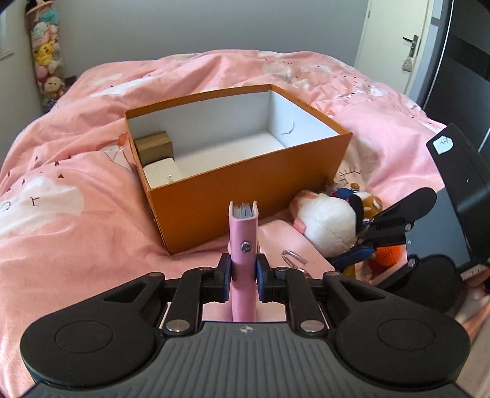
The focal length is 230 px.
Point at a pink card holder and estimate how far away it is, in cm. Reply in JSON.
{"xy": [243, 239], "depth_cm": 13.4}
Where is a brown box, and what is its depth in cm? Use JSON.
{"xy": [152, 147], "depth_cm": 34.7}
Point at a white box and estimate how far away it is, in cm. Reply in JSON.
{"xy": [162, 174], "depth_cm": 34.3}
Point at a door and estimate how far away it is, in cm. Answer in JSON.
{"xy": [395, 37], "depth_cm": 147.5}
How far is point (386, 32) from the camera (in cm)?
155.1
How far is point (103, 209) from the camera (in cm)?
25.9
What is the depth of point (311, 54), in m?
1.196
